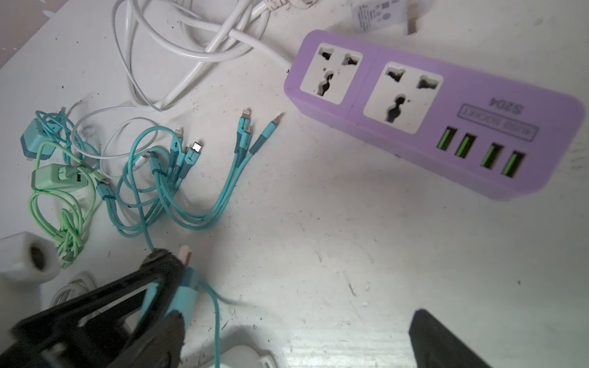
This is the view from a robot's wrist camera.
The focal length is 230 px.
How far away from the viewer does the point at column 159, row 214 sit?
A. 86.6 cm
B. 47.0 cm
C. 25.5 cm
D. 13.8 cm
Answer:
C
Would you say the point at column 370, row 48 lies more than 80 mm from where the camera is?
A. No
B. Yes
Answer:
B
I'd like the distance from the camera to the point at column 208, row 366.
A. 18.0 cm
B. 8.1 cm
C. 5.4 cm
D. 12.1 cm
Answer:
A
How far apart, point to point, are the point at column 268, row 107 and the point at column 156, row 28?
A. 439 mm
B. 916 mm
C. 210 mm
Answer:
C
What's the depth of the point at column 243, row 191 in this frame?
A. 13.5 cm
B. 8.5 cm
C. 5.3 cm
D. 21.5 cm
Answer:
D
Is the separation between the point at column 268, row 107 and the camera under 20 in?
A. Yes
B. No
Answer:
A
